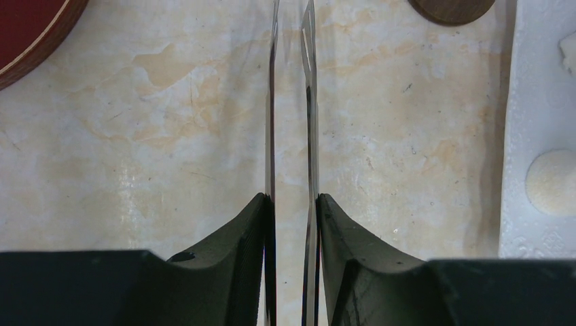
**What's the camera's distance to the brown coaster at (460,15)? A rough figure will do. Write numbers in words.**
Twenty-four centimetres.

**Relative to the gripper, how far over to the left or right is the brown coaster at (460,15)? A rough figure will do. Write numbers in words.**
Right by fourteen centimetres.

